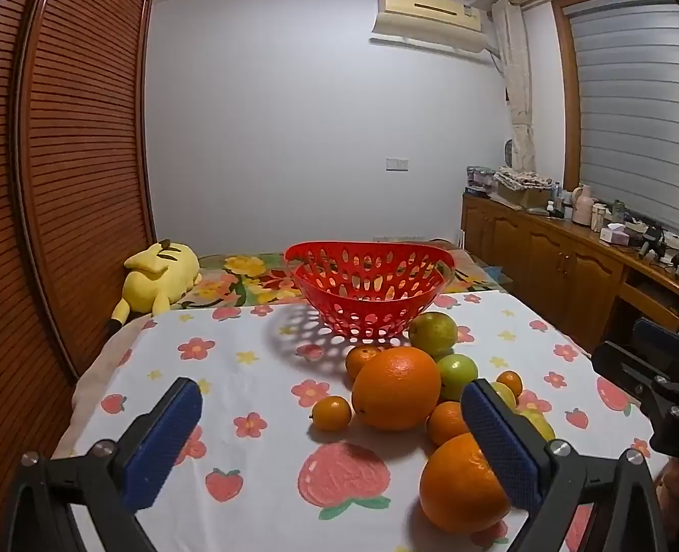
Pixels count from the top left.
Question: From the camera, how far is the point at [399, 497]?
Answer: 8 inches

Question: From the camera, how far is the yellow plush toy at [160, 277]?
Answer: 37 inches

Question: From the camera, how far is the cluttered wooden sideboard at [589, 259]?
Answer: 45 inches

